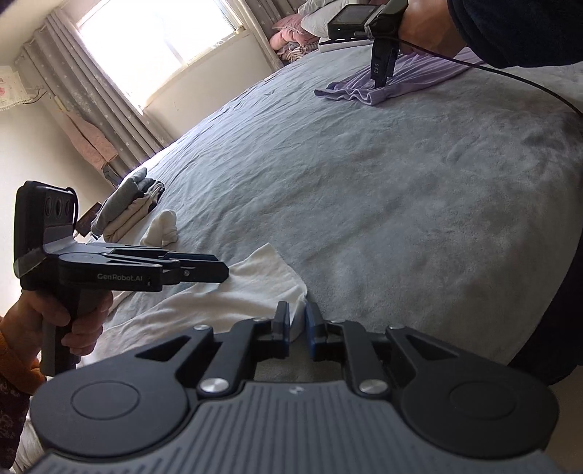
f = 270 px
how far is it the bed at pixel (364, 164) to pixel (152, 234)
Answer:
roughly 28.9 centimetres
Camera-to-white cloth at pixel (255, 288) range?
Answer:
Its depth is about 19.4 centimetres.
Is the distance from the camera to the bed at pixel (364, 164) greater than the distance to pixel (395, 457)? Answer yes or no.
Answer:
Yes.
is pixel (458, 92) behind pixel (213, 90) depth-wise
Answer yes or no.
Answer:
No.
In this photo, does pixel (152, 234) lie less than 70 centimetres from the point the shot was taken from? Answer yes or no.
Answer:
Yes.
Please verify whether the lens is less than 10 centimetres from pixel (363, 160). Answer yes or no.
Answer:
No.
Determine the distance from the white cloth at pixel (255, 288) to pixel (363, 160).
Answer:
17.3 centimetres or so.
